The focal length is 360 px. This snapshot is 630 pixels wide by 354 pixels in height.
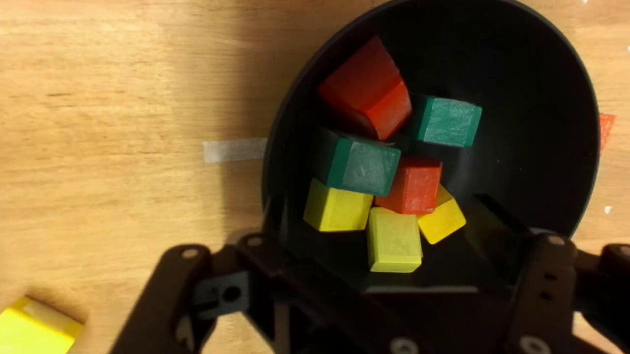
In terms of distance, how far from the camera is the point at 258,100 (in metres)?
0.21

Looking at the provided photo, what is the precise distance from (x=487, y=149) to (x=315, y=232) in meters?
0.12

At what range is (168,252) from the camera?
107 millimetres

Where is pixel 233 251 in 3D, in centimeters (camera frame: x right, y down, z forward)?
(-2.7, 2.3, 11.6)

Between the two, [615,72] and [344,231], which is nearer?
[344,231]

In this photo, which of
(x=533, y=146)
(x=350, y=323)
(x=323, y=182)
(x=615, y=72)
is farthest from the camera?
(x=615, y=72)

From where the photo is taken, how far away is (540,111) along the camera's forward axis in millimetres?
203

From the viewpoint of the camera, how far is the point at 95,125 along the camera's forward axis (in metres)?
0.20

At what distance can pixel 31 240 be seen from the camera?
215 millimetres

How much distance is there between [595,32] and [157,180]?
0.29 meters

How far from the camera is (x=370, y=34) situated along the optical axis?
0.595 feet

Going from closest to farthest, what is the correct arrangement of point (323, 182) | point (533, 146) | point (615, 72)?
point (323, 182) → point (533, 146) → point (615, 72)

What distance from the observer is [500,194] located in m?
0.23

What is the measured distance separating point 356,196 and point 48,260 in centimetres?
19.1

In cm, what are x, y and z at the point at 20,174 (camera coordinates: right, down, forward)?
(-16.7, -0.3, 20.4)

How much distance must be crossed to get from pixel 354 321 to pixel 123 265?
20.3 centimetres

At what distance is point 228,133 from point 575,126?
191mm

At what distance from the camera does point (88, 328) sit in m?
0.24

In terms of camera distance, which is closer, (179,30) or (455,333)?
(455,333)

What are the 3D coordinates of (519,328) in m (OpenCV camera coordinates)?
(0.040, 0.030, 0.072)

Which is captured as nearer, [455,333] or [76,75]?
[455,333]

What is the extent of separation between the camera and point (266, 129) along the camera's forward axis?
0.718 feet

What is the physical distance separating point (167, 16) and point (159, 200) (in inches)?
4.13
